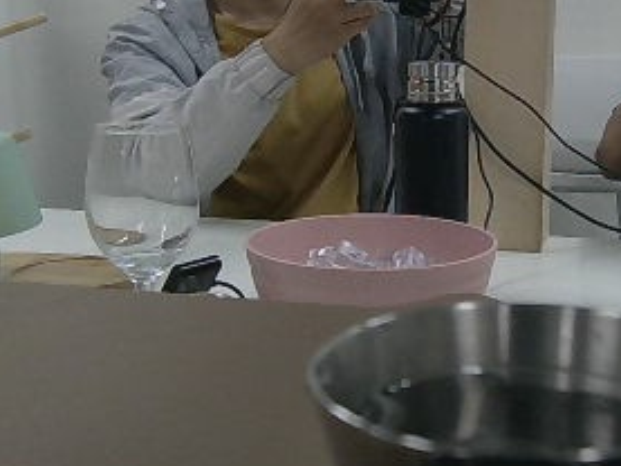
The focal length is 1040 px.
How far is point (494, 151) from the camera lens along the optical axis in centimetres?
116.8

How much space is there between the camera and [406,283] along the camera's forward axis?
0.721m

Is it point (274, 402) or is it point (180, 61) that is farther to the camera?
point (180, 61)

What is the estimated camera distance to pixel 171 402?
0.474 m

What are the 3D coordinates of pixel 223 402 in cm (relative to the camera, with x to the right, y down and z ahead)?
(-3.8, 7.5, 47.2)

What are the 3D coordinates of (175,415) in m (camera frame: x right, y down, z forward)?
(-0.057, 0.078, 0.460)

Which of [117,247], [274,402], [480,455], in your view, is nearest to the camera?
[480,455]

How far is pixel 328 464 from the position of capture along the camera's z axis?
1.339 ft

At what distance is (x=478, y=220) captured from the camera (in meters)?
1.185

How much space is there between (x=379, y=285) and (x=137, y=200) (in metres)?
0.171

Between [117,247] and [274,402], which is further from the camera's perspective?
[117,247]

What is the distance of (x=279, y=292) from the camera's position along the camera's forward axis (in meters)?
0.754

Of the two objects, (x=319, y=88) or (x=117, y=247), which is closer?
(x=117, y=247)

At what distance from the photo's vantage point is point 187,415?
0.460 metres

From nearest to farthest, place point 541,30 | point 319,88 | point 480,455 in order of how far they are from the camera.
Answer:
point 480,455 → point 541,30 → point 319,88

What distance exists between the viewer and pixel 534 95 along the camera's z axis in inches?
45.28

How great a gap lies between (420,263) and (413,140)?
5.97 inches

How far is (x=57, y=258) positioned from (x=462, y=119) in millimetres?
460

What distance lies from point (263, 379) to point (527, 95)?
2.427ft

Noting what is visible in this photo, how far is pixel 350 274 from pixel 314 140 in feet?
2.425

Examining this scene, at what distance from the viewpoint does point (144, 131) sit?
2.344 feet

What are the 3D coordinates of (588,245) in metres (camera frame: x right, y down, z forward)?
(0.326, 0.015, 1.199)

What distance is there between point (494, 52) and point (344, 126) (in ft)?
1.152
